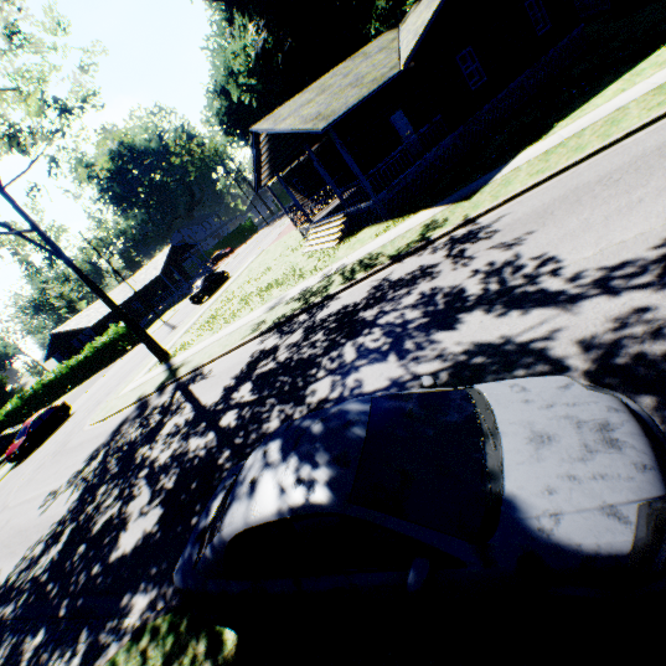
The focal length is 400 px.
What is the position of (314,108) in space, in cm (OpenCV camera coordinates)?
(-82, -963, 1650)

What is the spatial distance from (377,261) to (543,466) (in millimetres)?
10303

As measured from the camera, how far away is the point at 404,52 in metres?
16.0

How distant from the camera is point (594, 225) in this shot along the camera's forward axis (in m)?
7.05

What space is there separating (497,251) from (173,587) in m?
8.57

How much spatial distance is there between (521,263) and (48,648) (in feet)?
35.8

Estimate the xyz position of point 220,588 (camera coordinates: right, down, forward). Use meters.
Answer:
(-1.13, 2.52, 4.03)

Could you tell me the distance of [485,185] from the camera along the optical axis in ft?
39.8

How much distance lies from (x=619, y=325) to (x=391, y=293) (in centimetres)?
572

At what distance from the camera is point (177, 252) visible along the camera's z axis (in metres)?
57.5

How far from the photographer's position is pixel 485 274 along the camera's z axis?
316 inches

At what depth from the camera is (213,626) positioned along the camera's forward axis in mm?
5080

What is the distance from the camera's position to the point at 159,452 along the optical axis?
11.5 metres

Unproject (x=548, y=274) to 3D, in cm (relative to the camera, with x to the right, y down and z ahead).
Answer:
(361, -100, 673)

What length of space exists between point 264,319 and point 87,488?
8.22 meters

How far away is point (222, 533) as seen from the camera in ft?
12.8

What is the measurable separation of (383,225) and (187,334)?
15.7 m

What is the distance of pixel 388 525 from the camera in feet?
9.99

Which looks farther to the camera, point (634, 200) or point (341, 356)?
point (341, 356)

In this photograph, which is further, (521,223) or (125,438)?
(125,438)

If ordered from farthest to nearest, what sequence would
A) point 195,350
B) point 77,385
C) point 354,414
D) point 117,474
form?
point 77,385 → point 195,350 → point 117,474 → point 354,414

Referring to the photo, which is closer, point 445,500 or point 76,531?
point 445,500

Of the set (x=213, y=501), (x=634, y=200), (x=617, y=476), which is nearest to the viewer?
(x=617, y=476)
